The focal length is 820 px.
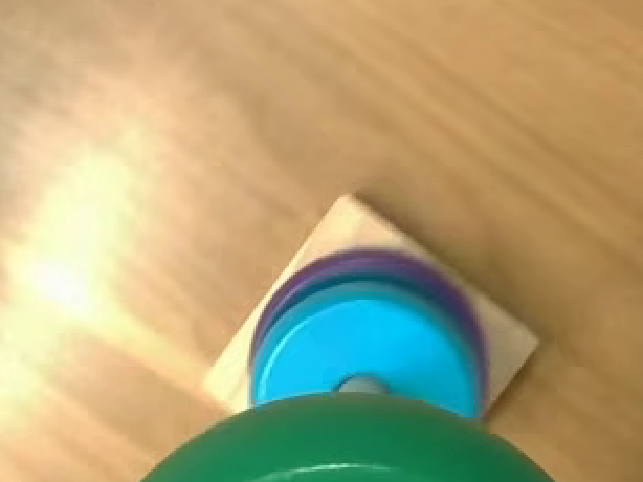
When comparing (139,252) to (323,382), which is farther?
(139,252)

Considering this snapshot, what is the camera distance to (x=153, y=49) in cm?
29.9

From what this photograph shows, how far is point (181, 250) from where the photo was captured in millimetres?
300

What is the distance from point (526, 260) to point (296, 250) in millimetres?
83

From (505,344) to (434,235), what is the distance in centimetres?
4.7

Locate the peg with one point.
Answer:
(361, 384)

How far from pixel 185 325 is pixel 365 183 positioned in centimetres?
8.4

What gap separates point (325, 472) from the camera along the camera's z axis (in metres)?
0.072

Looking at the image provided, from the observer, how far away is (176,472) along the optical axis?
0.256 feet

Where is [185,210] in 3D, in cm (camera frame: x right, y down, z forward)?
(-4.9, -1.1, 29.9)

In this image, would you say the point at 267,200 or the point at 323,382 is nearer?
the point at 323,382

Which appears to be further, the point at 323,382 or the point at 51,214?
the point at 51,214

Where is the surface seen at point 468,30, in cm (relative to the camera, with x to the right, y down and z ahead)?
(5.2, -7.5, 29.0)

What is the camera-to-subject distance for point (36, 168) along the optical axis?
0.303 metres

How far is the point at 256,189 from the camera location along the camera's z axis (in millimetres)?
297

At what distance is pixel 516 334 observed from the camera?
10.70 inches

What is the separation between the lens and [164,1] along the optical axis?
0.298 meters

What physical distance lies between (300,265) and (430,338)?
0.068 m
